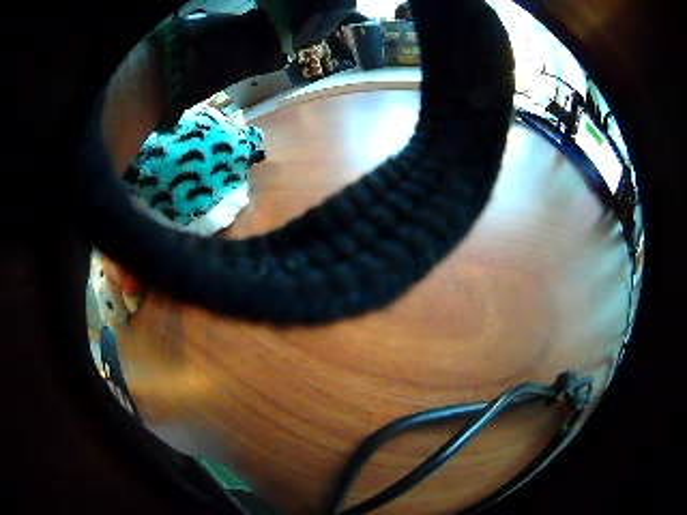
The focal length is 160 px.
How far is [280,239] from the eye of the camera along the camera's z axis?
0.061 metres

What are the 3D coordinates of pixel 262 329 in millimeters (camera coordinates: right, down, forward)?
(-30, 29, 49)

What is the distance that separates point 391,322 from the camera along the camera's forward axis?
4.5 cm

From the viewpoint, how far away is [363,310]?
0.156 ft

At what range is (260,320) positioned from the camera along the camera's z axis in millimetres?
50

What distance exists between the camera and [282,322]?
0.049 meters

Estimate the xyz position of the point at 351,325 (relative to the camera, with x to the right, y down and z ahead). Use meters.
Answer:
(0.001, 0.024, 0.047)

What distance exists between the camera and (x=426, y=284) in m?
0.048

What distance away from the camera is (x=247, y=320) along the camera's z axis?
0.051m

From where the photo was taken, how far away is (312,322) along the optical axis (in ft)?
0.157

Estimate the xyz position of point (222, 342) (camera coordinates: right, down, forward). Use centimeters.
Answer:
(-5.0, 3.7, 4.7)

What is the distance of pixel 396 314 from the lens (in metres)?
0.046
